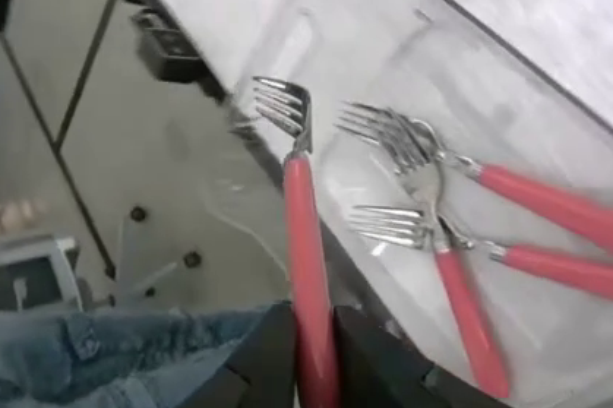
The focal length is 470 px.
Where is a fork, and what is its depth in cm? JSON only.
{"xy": [416, 165], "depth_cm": 31.7}
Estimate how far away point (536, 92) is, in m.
0.27
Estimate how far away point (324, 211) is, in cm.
37.4
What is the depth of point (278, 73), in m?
0.39
